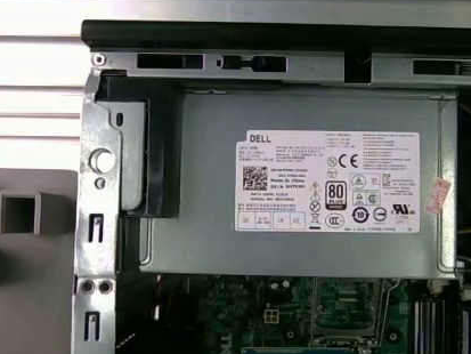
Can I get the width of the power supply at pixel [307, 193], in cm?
About 7.8 centimeters.

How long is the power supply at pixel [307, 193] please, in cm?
About 11.6 centimeters.

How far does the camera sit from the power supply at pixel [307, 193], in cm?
About 19.0 centimeters.

